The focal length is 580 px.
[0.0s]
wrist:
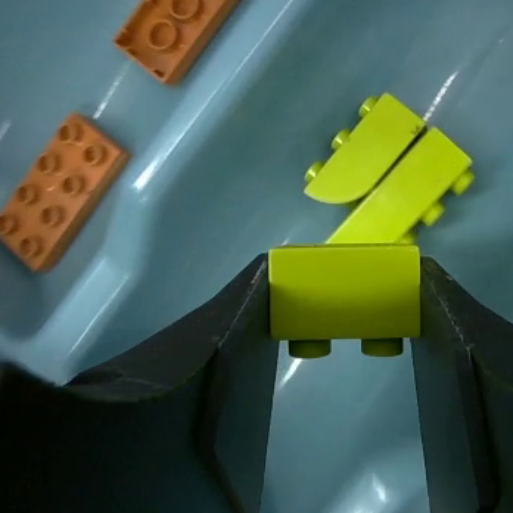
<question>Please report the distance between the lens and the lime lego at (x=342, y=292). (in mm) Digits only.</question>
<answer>129</answer>
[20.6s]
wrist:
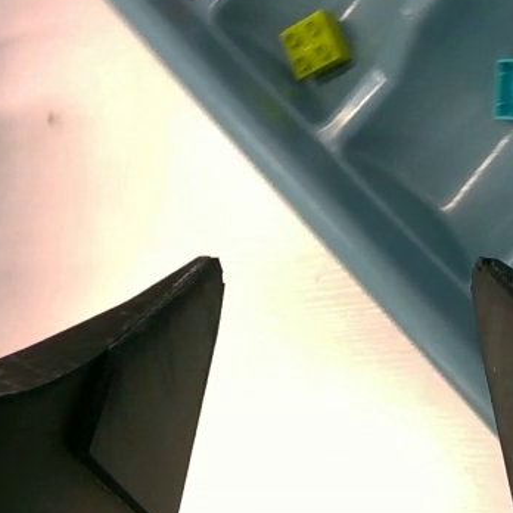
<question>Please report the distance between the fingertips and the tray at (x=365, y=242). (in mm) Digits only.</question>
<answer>122</answer>
